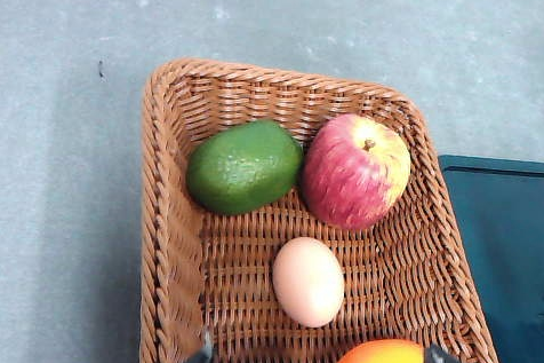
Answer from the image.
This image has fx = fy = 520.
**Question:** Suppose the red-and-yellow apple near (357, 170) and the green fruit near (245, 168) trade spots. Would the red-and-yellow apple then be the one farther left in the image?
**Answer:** Yes

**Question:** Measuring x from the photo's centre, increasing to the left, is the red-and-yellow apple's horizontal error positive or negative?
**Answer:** Negative

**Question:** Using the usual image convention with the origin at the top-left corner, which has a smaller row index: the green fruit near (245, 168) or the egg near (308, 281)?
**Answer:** The green fruit

